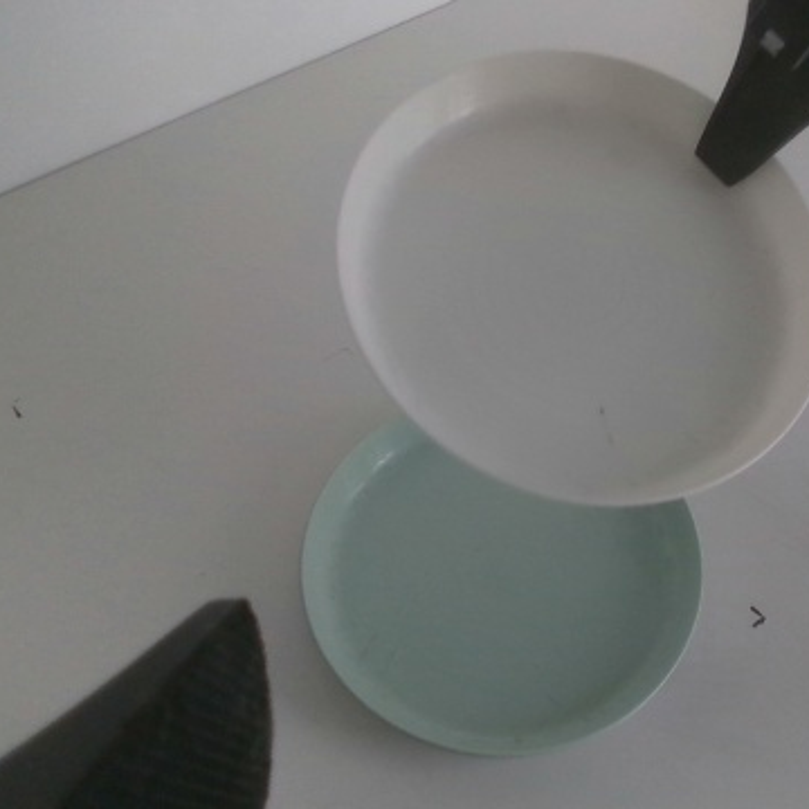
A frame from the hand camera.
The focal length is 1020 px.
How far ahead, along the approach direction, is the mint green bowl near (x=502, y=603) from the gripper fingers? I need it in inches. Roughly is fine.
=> around 13in
